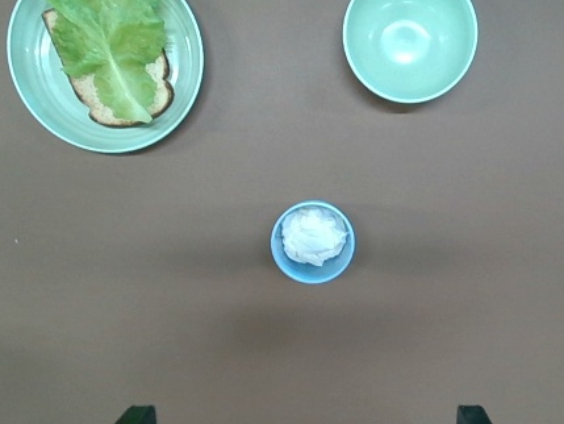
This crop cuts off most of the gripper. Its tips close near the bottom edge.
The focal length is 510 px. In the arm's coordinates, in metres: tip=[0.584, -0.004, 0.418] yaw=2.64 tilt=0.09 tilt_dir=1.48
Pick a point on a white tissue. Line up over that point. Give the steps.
White tissue: pixel (314, 232)
Where the gripper would land: (317, 226)
Offset right in the picture: about -0.003 m
Offset up in the picture: about -0.006 m
Picture right, in the arm's axes = (cos(yaw), sin(yaw)) = (cos(2.64), sin(2.64)) = (-0.877, 0.481)
Picture up, in the arm's axes = (-sin(yaw), cos(yaw)) = (-0.481, -0.877)
Move = offset right * picture right + offset up * picture up = -0.003 * (-0.877, 0.481) + (-0.006) * (-0.481, -0.877) = (0.006, 0.004) m
New position = tip + move = (0.584, -0.004) + (0.006, 0.004) = (0.590, 0.000) m
Length of the move = sqrt(0.006^2 + 0.004^2) = 0.007 m
Already lined up (within 0.02 m)? 0.007 < 0.02, so yes
